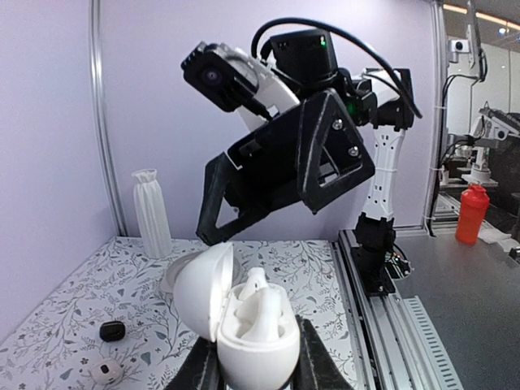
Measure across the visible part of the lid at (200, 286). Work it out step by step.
Real size ≈ 1.7 cm
Opposite edges: (176, 279), (227, 294)
Size in the image = √((227 - 176)² + (294 - 279)²) = 53 px
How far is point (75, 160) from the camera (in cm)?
67.9
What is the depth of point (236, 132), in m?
0.755
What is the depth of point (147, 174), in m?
0.662
